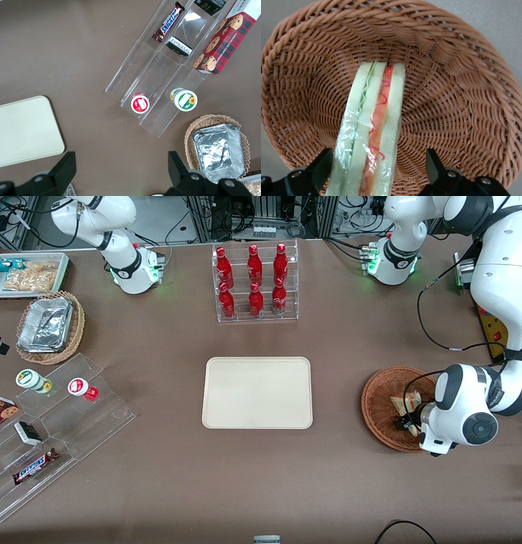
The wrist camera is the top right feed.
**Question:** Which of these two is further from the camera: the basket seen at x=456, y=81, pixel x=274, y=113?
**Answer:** Pixel x=274, y=113.

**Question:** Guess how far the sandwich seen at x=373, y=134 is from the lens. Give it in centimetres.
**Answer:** 13.2 cm.

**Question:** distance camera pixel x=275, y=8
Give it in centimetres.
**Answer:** 18.6 cm.

